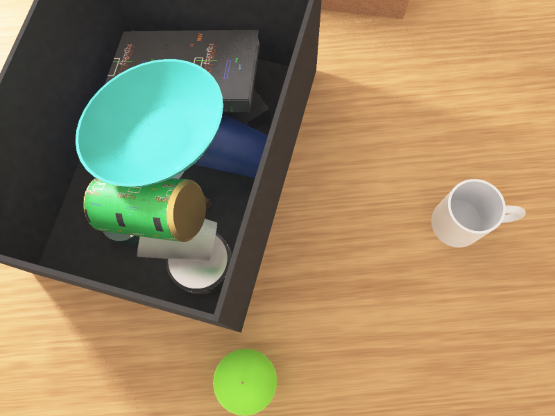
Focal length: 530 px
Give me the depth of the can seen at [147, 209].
53.6 cm.

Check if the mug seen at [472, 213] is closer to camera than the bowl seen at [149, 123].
no

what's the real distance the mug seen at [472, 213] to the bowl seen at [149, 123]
Close to 44.2 cm.

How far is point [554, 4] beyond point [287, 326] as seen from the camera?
The gap is 12.0 cm.

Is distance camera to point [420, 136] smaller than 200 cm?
yes

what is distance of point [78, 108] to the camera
Its depth is about 72.2 cm.

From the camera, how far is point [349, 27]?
Looks like 81.3 cm.

